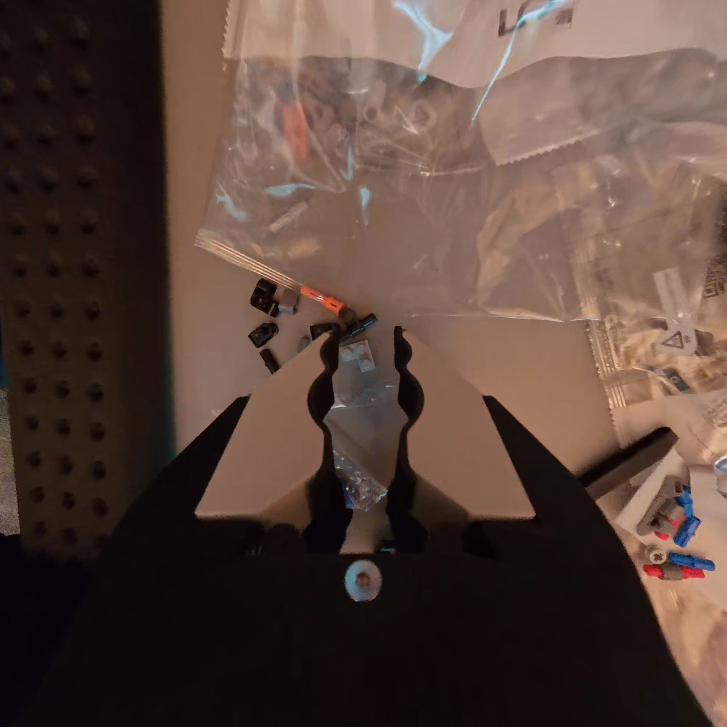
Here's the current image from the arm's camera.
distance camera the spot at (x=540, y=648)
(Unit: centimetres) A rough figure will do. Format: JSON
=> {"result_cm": 4}
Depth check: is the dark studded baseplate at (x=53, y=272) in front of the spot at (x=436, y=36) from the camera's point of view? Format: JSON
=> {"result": false}
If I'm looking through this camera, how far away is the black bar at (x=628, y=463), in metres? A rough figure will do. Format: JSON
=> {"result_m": 0.14}
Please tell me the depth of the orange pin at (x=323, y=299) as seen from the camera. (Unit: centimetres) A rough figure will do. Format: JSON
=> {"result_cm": 16}
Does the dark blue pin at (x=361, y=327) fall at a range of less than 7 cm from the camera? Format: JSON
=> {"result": false}
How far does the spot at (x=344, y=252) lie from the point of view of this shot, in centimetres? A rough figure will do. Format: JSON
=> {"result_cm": 16}
